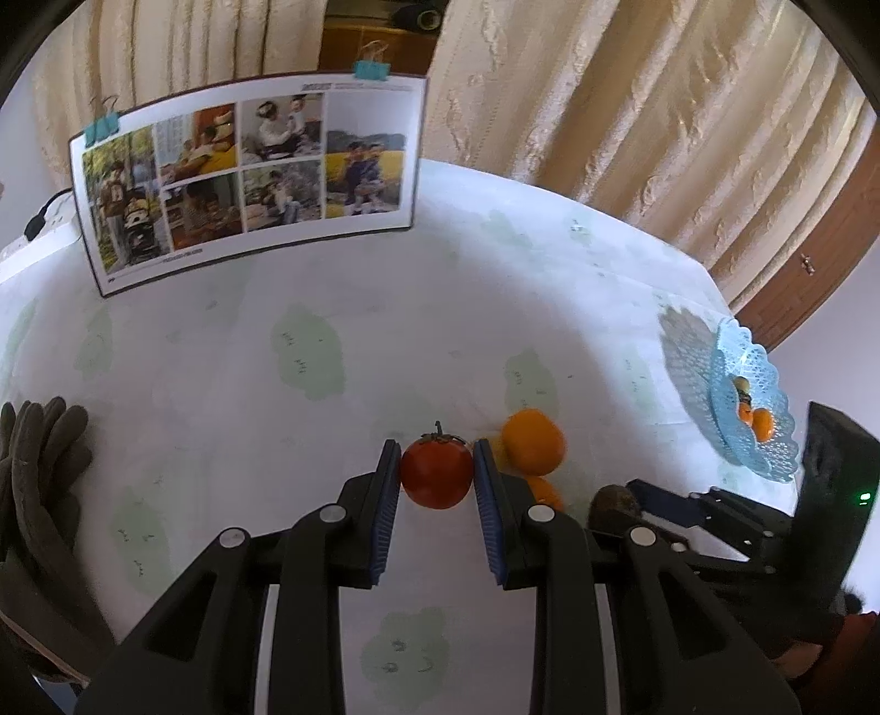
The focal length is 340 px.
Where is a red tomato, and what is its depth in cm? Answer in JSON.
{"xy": [438, 462], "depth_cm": 11.4}
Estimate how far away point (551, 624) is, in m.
0.043
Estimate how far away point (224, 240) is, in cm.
21.5
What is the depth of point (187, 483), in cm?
14.2
